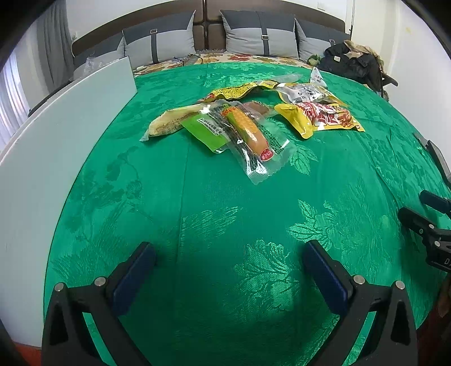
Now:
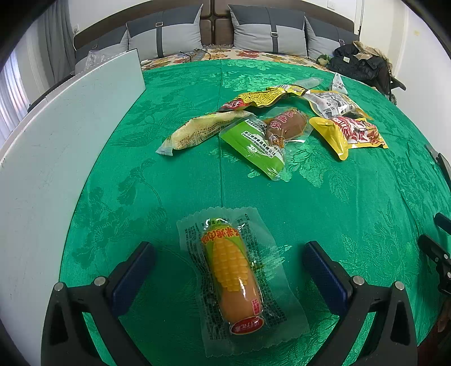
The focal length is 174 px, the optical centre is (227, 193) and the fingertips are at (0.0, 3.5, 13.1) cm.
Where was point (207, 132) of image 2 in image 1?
[180, 121]
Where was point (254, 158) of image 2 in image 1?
[204, 139]
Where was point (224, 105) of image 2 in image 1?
[199, 100]
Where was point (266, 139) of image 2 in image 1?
[217, 123]
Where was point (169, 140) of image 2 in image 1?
[148, 129]
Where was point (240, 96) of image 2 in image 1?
[212, 92]
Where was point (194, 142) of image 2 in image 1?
[169, 130]
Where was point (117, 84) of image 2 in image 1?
[111, 88]
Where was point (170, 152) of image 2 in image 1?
[147, 138]
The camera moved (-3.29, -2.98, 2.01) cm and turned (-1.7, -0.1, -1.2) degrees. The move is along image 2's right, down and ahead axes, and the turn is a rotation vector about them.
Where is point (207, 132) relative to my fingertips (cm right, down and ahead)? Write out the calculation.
Same point in image 1: (180, 121)
Lens distortion: too large to triangulate
Estimated depth ≈ 16.5 cm
Right of the camera ≈ -2.0 cm
Down from the camera ≈ -6.1 cm
Offset = (right, down, depth) - fingertips = (-2.0, -6.1, 16.5) - (0.0, 3.5, 13.1) = (-2.0, -9.6, 3.4) cm
Between the fingers? no
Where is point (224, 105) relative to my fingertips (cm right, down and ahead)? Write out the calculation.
Same point in image 1: (199, 100)
Lens distortion: too large to triangulate
Estimated depth ≈ 18.9 cm
Right of the camera ≈ -0.4 cm
Down from the camera ≈ -10.5 cm
Offset = (right, down, depth) - fingertips = (-0.4, -10.5, 18.9) - (0.0, 3.5, 13.1) = (-0.4, -14.0, 5.8) cm
Between the fingers? no
